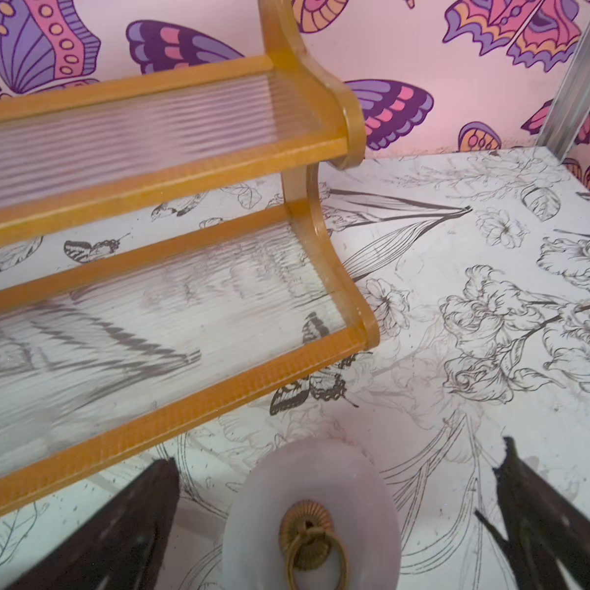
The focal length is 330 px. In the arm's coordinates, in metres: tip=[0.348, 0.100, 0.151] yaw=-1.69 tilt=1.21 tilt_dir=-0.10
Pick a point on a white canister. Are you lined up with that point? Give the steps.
White canister: at (309, 515)
Where the gripper would land if lowered vertically: (339, 518)
Gap right in the image: about -0.012 m
Gap up in the image: about 0.001 m
Image right, in the arm's axes = (cos(yaw), sin(yaw)) = (cos(-1.69), sin(-1.69)) = (-0.119, -0.993)
Image up, in the arm's axes = (-sin(yaw), cos(yaw)) = (0.993, -0.119)
Move = gap right * image right + gap up * image up = -0.012 * (-0.119, -0.993) + 0.001 * (0.993, -0.119) = (0.002, 0.012) m
Goal = tip + move = (0.348, 0.100) + (0.002, 0.012) = (0.350, 0.112) m
Length of the move = sqrt(0.002^2 + 0.012^2) = 0.012 m
Lined up (within 0.02 m)? 0.012 < 0.02, so yes
